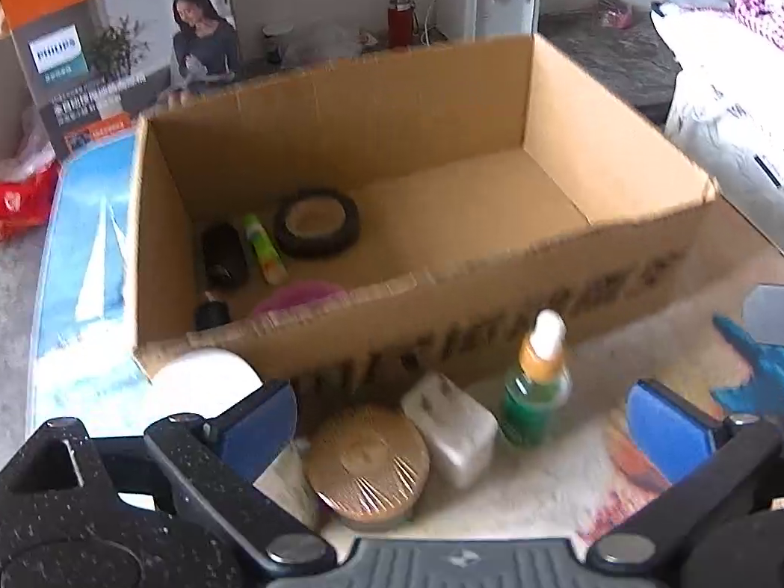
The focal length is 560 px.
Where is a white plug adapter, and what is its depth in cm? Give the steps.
Position in the image: (451, 428)
Opposite edges: (429, 448), (477, 401)
Apparent span = √((477 − 429)² + (448 − 401)²) = 67 px
True span ≈ 3.3 cm
Distance from the camera = focal length × true span ÷ apparent span = 560 × 3.3 ÷ 67 = 27.6 cm
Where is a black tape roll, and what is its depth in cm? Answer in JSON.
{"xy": [318, 223], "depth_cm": 40.9}
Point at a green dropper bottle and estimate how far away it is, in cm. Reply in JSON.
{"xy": [536, 389], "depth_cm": 26.1}
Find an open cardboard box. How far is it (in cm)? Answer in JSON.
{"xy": [533, 270], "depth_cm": 26.2}
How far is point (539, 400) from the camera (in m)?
0.262
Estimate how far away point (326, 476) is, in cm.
24.1
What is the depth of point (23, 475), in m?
0.064
